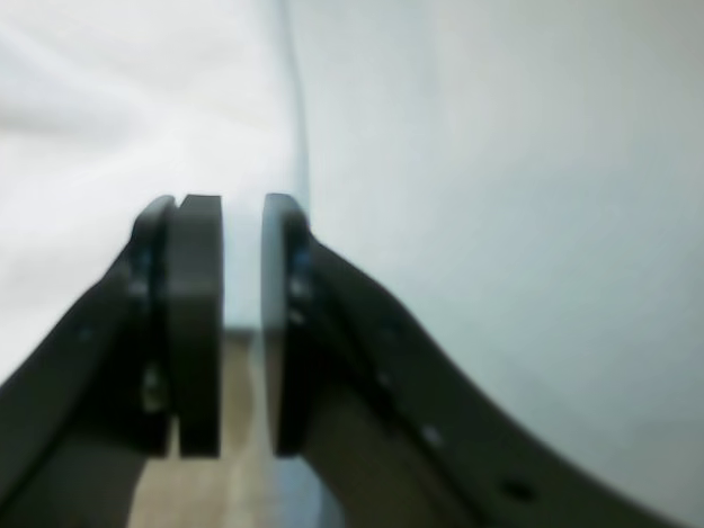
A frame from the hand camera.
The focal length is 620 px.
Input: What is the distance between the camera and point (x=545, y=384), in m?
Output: Depth: 0.155 m.
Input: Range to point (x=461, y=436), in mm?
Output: 65 mm from the camera.
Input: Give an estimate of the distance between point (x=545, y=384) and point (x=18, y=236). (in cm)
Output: Roughly 12.8 cm in a straight line.
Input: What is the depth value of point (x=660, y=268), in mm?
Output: Maybe 159 mm.
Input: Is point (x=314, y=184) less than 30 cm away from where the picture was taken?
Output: yes
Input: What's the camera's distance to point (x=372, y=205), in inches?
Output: It's about 5.9 in away.
